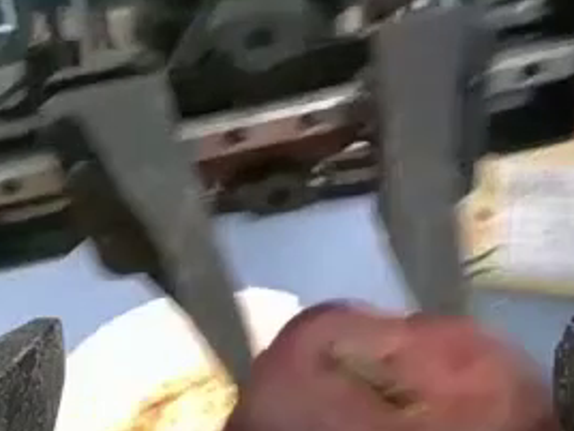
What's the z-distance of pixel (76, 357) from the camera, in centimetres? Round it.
Somewhere near 39 centimetres.
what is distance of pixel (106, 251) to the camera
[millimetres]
Maybe 175 millimetres.
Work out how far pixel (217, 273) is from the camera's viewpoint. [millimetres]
133 millimetres from the camera.
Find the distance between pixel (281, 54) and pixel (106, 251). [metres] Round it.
About 0.07 metres apart.
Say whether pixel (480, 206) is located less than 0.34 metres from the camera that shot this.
No
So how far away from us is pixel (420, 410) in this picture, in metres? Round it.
0.10 metres.
